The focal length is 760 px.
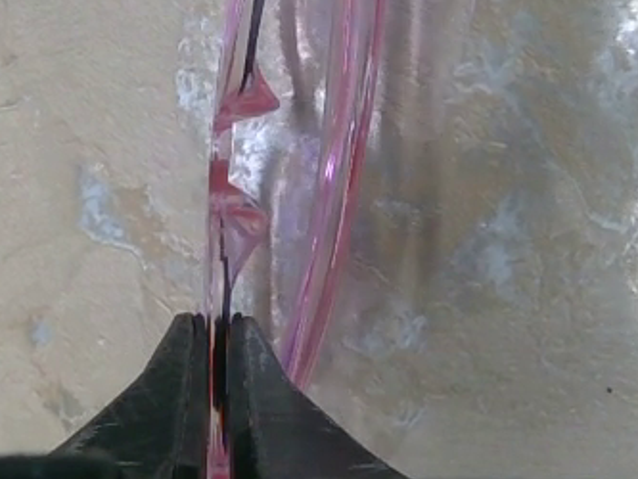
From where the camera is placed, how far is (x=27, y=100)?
0.20 meters

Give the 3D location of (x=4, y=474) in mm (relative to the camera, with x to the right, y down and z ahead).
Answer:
(-14, 11, 32)

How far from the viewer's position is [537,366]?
0.18 m

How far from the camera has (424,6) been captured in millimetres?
165

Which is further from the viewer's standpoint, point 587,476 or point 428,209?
point 428,209

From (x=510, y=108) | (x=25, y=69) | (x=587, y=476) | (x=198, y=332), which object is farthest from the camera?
(x=25, y=69)

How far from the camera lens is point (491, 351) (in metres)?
0.19

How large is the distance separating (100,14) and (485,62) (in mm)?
93

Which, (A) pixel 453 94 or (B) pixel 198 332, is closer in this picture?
(B) pixel 198 332

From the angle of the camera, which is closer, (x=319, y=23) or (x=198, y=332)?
(x=198, y=332)

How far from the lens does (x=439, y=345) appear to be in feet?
0.62

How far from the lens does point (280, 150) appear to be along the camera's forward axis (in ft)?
0.60

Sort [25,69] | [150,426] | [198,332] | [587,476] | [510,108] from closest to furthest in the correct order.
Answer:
1. [587,476]
2. [150,426]
3. [198,332]
4. [510,108]
5. [25,69]

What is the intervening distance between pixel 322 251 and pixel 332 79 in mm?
42

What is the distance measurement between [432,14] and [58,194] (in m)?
0.11

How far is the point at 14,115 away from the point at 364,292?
0.11 meters

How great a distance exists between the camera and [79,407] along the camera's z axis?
22.5 cm

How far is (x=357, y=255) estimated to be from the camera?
0.612 feet

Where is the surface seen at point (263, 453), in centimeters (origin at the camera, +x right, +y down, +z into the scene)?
(-0.6, 2.3, 8.0)

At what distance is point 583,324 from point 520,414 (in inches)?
1.10

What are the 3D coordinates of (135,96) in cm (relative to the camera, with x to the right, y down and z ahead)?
(-4.7, -3.6, 18.7)

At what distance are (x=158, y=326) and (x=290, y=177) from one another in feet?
0.20

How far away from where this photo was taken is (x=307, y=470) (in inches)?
2.97
